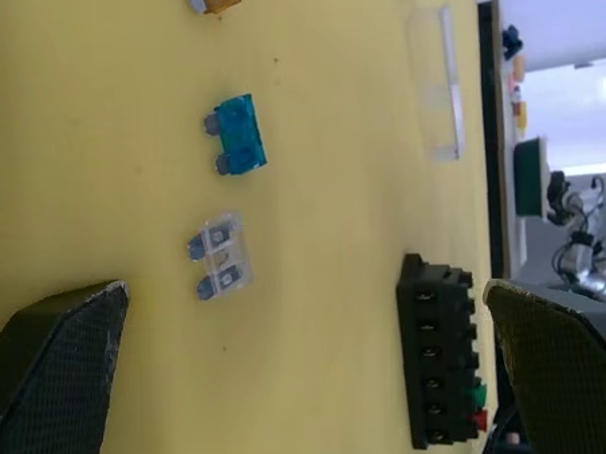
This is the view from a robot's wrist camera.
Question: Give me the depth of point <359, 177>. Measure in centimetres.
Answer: Maybe 22 cm.

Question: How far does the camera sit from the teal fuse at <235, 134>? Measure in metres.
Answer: Looks like 0.13 m.

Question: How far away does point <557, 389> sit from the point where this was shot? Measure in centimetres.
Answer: About 8 cm.

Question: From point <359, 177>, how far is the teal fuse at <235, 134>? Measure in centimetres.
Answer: Estimated: 10 cm.

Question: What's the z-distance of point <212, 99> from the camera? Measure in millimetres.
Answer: Maybe 125 mm.

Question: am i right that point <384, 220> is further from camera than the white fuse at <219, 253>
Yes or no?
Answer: Yes.

